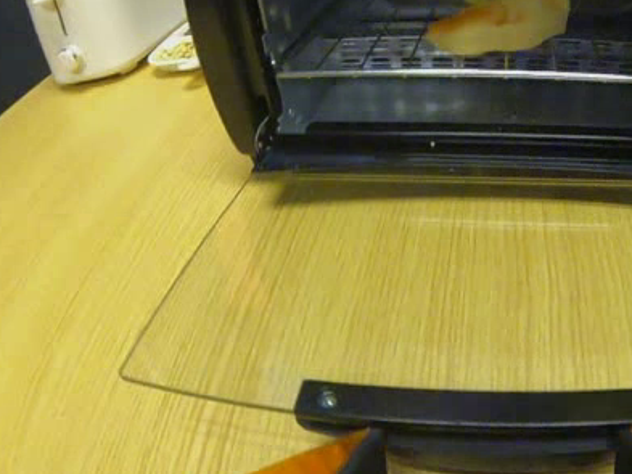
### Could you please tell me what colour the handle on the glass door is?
The handle on the glass door is black.

### Where along the depth axis is the point at <206, 134>, counting from the camera?
Approximately 36.5 centimetres.

### I'm trying to figure out how much farther back the point at <307, 106> is than the point at <610, 296>. Any idea?
Approximately 8.6 centimetres.

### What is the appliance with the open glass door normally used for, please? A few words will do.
Toasting and baking food

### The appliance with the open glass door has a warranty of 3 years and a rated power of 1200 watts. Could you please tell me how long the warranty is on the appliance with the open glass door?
Its warranty is 3 years.

### Give me the depth of the point at <491, 232>.
Approximately 23.9 centimetres.

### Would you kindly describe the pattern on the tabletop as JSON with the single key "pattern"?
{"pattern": "wood grain"}

